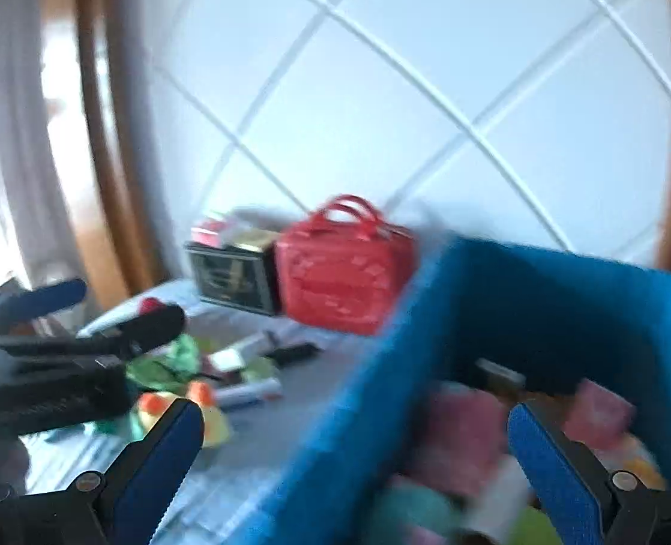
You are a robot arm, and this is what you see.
the white roll at 493,508 observed depth (m): 0.24
extra depth of the spot at pixel 335,131 over the spot at pixel 247,457 (m): 0.26
the spot at pixel 514,298 depth from viewpoint (m): 0.54
range to the spot at pixel 312,136 (m): 0.85
est. distance the white roll at 493,508 to the spot at pixel 514,298 (m): 0.37
Distance (the spot at pixel 232,214, the spot at pixel 222,257) (m): 0.19
the spot at pixel 232,214 depth value (m): 1.06
Euclidean the spot at pixel 312,136–the spot at pixel 247,457 (m): 0.71
